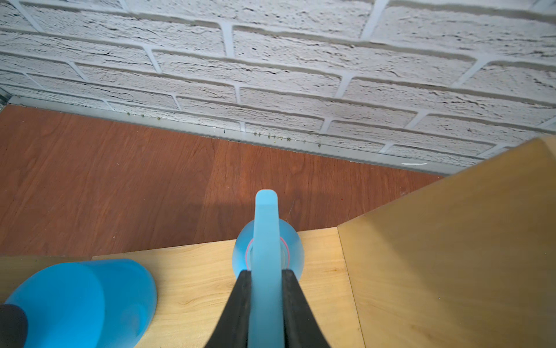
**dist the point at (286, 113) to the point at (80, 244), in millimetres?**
433 millimetres

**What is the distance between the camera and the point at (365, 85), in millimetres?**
289 millimetres

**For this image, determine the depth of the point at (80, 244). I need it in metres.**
0.350 metres

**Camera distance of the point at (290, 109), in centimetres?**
35.4 centimetres

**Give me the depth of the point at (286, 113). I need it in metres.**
0.366 metres

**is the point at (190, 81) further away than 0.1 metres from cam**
Yep

